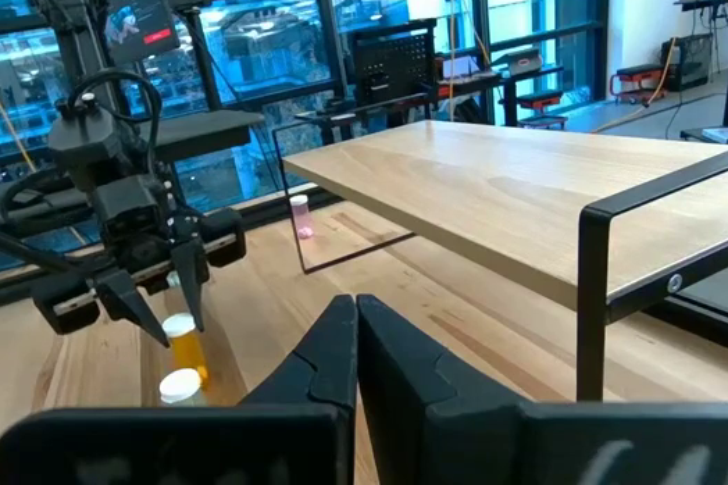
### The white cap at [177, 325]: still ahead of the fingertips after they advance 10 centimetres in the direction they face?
yep

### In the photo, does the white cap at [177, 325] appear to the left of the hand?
yep

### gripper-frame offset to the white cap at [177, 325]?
left by 12.6 centimetres; down by 14.0 centimetres; forward by 22.0 centimetres

